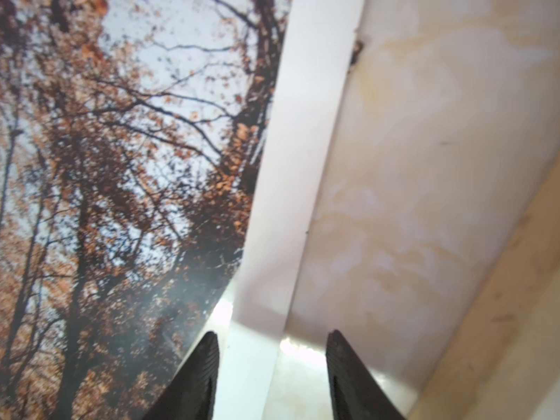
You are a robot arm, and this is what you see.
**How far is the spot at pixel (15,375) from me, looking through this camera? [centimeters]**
Maybe 14.1 centimeters.

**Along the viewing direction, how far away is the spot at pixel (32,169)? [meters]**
Roughly 0.120 meters from the viewpoint.

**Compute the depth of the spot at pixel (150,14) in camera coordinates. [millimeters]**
The spot at pixel (150,14) sits about 99 millimeters away.

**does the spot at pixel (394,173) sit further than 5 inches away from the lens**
no

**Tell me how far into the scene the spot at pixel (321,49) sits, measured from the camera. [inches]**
I'd say 3.5 inches.

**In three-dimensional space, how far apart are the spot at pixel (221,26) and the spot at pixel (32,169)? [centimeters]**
Best guess: 12.3 centimeters.

